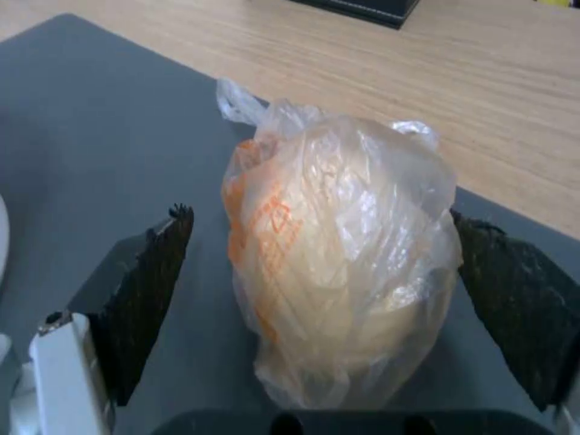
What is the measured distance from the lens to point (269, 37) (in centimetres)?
27.1

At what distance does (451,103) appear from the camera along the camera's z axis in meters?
0.201

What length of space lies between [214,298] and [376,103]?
147 millimetres

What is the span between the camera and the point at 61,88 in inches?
9.71

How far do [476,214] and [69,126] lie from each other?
0.273 m

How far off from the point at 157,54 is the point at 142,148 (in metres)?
0.105

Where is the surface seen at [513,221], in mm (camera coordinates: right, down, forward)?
(111, 2, 146)

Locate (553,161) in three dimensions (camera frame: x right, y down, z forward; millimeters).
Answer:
(148, -24, 166)

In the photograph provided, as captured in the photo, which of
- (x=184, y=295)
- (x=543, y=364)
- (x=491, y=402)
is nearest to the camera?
(x=543, y=364)

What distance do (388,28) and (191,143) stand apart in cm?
19.2

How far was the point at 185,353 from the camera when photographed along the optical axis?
0.123m

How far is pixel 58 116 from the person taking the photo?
0.737 feet

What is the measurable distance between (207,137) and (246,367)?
12.3 centimetres

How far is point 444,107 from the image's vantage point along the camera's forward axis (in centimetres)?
19.9

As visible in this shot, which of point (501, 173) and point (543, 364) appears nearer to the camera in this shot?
point (543, 364)

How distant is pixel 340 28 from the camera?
0.894 feet

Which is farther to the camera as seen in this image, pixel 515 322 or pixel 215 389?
pixel 215 389

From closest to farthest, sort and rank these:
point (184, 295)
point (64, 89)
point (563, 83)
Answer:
point (184, 295) < point (563, 83) < point (64, 89)

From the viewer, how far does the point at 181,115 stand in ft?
0.699

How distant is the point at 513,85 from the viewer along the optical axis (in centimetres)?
20.7

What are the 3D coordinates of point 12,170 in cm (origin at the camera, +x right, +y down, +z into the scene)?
(-18.5, -2.3, 19.4)

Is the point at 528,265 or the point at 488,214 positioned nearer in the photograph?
the point at 528,265

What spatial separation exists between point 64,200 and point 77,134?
54 mm
